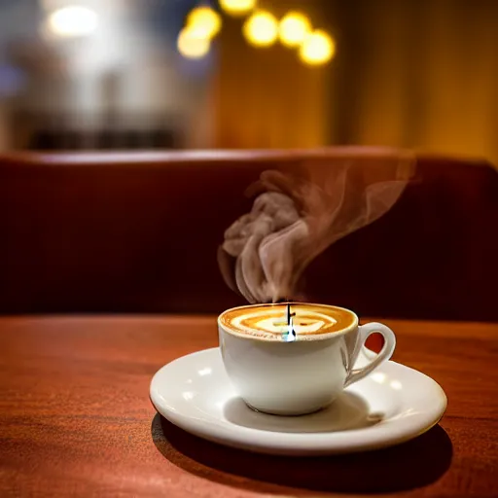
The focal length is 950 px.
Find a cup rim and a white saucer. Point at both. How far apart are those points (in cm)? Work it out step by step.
Cup rim: pixel (299, 337), depth ~ 54.1 cm
White saucer: pixel (314, 433), depth ~ 51.1 cm
Gap in the image plane ~ 5.0 cm
Depth gap = 54.1 - 51.1 = 3.0 cm
Distance = sqrt(gap in the image plane**2 + depth gap**2) = sqrt(5.0**2 + 3.0**2) = 5.8 cm
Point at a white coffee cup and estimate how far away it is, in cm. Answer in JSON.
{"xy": [298, 364], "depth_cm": 53.3}
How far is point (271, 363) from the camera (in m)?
0.534
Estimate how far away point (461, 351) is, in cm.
70.7
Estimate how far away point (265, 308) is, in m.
0.609
